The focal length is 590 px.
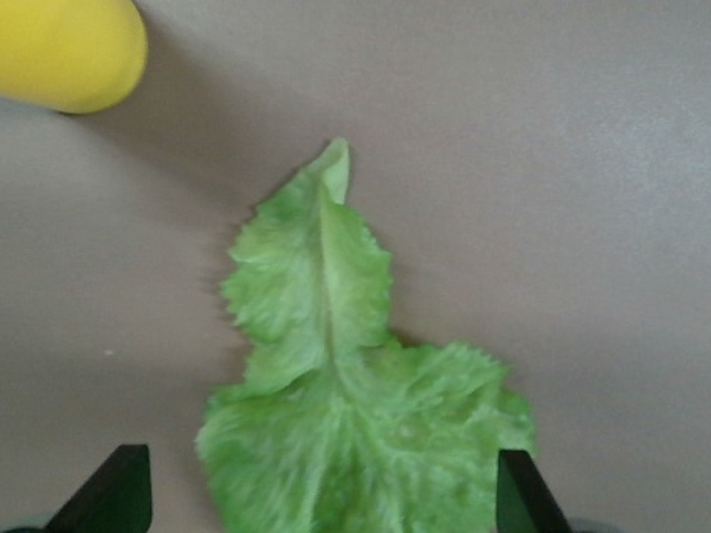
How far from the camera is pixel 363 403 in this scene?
210 mm

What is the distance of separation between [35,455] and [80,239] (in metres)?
0.084

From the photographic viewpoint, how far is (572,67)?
212 mm

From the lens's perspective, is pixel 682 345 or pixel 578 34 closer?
pixel 578 34

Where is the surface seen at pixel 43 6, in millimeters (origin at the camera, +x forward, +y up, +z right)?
(130, 58, -69)

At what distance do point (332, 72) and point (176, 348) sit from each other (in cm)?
11.5

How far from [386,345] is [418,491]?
61mm

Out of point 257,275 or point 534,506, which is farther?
point 257,275

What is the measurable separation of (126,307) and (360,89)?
0.116 m

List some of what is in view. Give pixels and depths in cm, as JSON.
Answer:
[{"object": "lettuce leaf", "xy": [343, 413], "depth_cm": 21.2}]

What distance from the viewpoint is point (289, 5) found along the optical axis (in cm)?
20.3

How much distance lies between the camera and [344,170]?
208 millimetres

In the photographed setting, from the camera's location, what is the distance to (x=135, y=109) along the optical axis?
0.674 ft

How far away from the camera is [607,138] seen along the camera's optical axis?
0.216 meters

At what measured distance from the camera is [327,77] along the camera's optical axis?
20.8 centimetres

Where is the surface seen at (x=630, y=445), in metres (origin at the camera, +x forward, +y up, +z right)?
(0.236, -0.072, 0.110)

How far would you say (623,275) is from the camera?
22.5 centimetres

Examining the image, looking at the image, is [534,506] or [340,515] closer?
[534,506]
